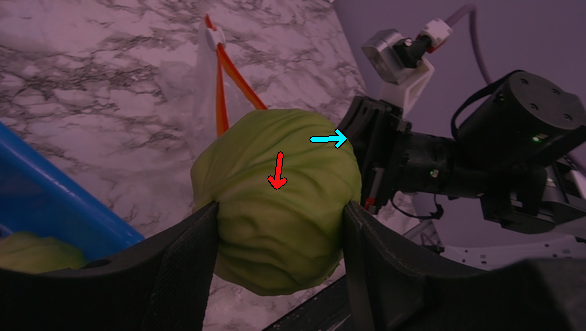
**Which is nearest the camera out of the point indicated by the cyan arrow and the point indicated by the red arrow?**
The point indicated by the red arrow.

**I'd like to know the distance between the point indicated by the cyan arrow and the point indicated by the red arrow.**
47 mm.

